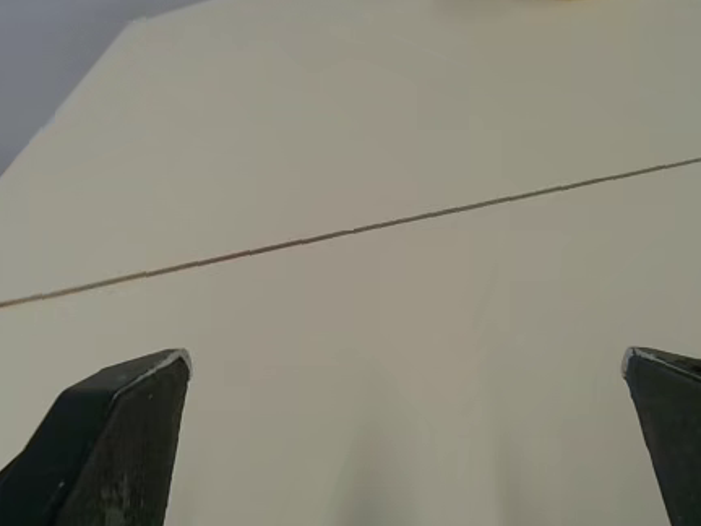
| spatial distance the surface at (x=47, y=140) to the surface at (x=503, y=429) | 15.4 inches. |
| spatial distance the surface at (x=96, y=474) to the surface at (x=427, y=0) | 16.1 inches. |
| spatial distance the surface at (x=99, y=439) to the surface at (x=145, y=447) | 0.5 inches. |
